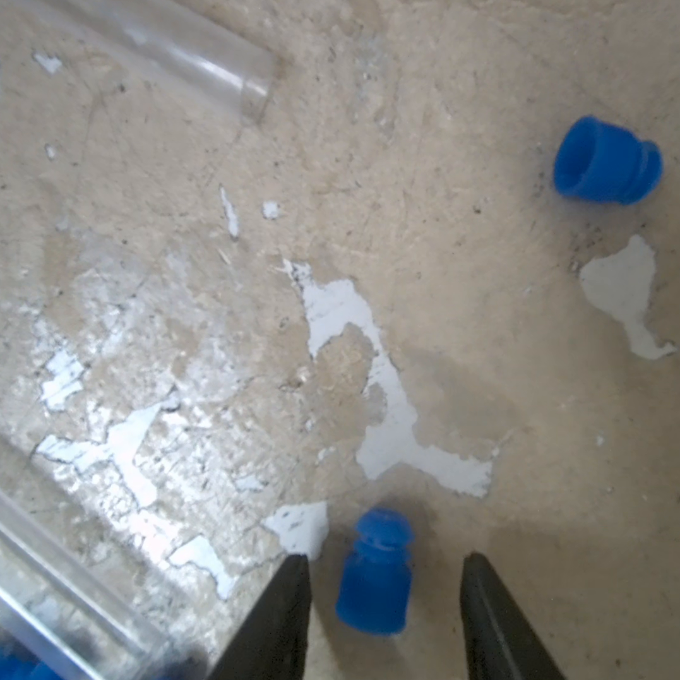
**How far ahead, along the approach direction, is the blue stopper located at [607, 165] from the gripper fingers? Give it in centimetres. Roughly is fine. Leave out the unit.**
4

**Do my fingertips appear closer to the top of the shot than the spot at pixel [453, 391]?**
no

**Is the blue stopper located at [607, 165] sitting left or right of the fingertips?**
right

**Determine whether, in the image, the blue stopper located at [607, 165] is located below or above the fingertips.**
above

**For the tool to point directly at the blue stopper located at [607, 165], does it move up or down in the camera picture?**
up

